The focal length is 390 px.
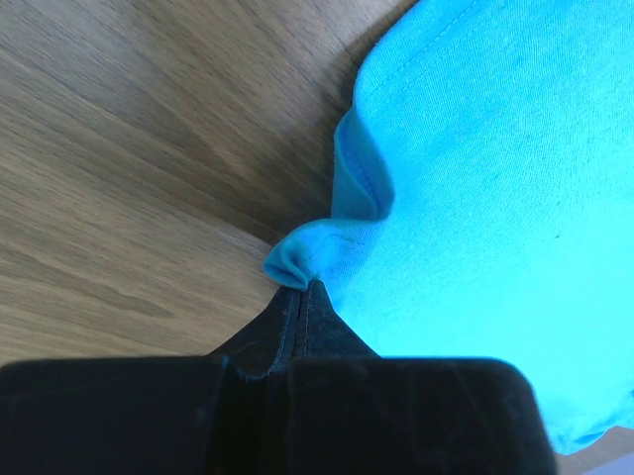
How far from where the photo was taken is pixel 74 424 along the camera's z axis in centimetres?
3.1

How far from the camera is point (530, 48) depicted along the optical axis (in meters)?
0.121

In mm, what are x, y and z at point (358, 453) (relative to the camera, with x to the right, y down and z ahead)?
(3, 16, 30)

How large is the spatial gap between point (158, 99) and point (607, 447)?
0.812 meters

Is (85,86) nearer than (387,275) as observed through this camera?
Yes

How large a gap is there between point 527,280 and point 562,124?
98mm

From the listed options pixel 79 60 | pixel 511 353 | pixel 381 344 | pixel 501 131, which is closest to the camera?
pixel 79 60

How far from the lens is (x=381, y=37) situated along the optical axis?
0.112 metres

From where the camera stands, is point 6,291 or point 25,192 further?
point 6,291

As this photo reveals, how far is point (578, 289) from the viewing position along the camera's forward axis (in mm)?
233

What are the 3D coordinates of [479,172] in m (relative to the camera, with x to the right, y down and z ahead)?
(0.063, -0.028, 0.152)

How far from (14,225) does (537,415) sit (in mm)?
153

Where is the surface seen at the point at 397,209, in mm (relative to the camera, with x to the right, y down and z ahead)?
(31, -13, 154)

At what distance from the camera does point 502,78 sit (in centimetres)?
12.6

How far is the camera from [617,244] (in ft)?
0.689

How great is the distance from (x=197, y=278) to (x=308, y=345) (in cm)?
9.2

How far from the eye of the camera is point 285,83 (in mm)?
115

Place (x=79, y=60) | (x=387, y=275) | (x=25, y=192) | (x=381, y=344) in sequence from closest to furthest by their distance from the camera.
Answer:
(x=79, y=60) < (x=25, y=192) < (x=387, y=275) < (x=381, y=344)

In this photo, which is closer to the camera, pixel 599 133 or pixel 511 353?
pixel 599 133

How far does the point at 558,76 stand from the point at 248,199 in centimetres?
11.5

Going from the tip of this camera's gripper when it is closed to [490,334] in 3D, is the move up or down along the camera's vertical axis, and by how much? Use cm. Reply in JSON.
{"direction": "down", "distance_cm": 4.3}

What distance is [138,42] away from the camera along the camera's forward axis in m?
0.099

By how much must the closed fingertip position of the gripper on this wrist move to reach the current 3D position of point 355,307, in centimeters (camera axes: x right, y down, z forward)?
(2.4, 1.6, 4.6)

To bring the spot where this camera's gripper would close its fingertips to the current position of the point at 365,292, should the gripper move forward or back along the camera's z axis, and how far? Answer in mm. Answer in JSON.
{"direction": "forward", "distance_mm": 39}

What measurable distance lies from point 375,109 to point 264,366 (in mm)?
89

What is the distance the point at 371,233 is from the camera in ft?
0.516

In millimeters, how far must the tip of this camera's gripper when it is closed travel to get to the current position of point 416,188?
57
